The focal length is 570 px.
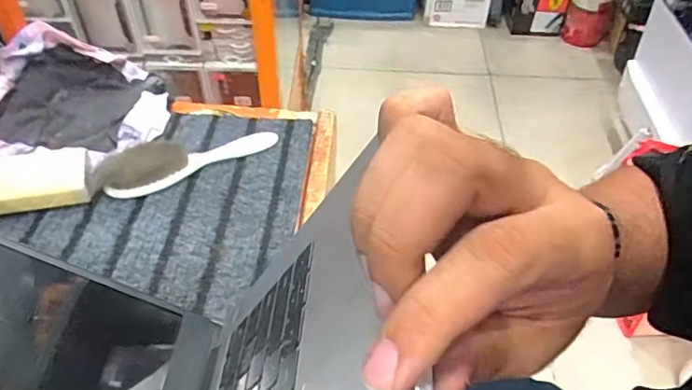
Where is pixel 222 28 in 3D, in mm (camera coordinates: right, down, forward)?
(-219, -294, 1008)

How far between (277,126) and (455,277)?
0.397 m

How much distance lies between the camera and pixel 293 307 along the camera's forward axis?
0.257 meters

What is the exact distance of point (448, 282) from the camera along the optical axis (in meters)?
0.148

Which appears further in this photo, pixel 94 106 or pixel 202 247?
pixel 94 106

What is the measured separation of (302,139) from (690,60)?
142.2 cm

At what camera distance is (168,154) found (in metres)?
0.465

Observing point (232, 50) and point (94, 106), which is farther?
point (232, 50)

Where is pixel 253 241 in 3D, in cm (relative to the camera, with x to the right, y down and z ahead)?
(-7.0, 3.5, 43.0)

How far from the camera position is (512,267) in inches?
5.81

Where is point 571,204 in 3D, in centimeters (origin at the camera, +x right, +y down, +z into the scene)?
(7.0, 0.3, 17.6)

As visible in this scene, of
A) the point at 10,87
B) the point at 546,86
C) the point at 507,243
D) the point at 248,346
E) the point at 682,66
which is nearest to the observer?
the point at 507,243

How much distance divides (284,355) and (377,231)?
10.8 centimetres

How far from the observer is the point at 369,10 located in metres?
2.298

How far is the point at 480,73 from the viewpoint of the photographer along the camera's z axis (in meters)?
2.009

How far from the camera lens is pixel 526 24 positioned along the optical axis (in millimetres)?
2204

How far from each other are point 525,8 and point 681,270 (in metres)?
2.029

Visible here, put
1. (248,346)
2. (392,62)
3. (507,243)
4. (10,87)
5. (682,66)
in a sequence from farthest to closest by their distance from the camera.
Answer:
(392,62) > (682,66) > (10,87) > (248,346) > (507,243)

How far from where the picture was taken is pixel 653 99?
1.589 metres

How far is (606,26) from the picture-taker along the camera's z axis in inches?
82.35

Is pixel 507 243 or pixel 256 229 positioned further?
pixel 256 229

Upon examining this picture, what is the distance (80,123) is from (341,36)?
6.100ft

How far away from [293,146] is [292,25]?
4.886 feet
